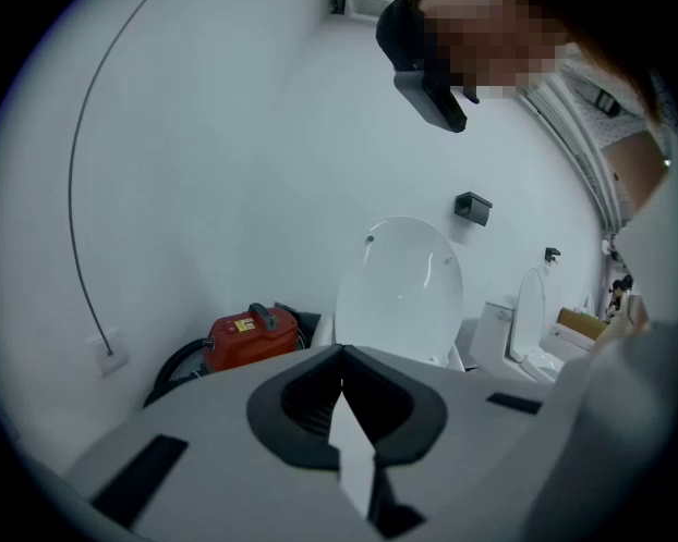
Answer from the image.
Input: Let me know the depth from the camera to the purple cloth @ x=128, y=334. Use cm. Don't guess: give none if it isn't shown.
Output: none
